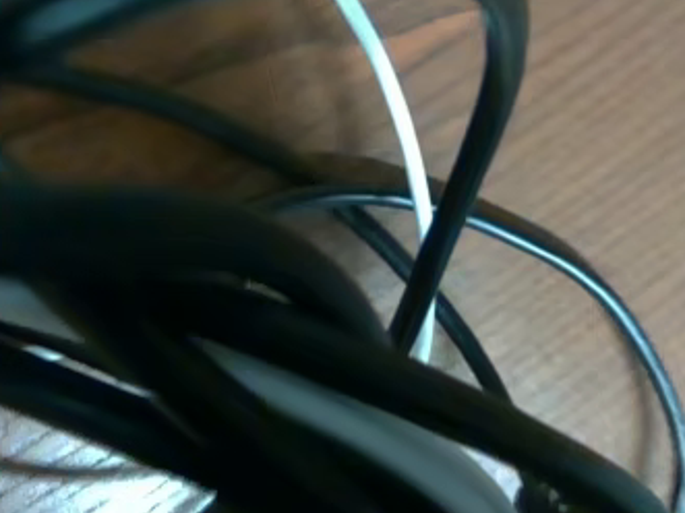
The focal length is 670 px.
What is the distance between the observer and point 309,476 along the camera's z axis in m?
0.077

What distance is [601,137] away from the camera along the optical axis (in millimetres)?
152

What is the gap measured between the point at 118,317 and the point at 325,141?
0.210 feet

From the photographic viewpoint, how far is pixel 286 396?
7.8 cm

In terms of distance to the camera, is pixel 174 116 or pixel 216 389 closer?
pixel 216 389

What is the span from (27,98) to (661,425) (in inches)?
6.47

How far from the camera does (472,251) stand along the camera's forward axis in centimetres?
14.6

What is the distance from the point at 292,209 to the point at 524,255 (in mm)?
55

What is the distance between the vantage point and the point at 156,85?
12.2 centimetres

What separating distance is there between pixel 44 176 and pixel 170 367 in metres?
0.058

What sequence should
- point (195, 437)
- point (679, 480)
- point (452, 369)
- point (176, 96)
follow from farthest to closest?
point (679, 480) > point (452, 369) > point (176, 96) > point (195, 437)

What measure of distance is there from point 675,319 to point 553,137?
0.202 ft

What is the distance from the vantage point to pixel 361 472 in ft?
0.259

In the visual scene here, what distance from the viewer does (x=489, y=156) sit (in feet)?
0.448

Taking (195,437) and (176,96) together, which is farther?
(176,96)

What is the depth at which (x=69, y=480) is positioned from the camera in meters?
0.128

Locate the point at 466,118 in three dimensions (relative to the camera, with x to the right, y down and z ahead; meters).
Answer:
(0.026, -0.029, 0.141)

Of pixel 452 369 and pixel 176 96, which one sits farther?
pixel 452 369

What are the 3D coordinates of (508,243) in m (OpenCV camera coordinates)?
(0.037, -0.003, 0.148)

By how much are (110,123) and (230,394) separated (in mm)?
65

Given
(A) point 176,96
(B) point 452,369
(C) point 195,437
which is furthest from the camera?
(B) point 452,369

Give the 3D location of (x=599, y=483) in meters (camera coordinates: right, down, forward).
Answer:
(0.033, 0.030, 0.084)

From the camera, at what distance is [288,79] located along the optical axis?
129 millimetres
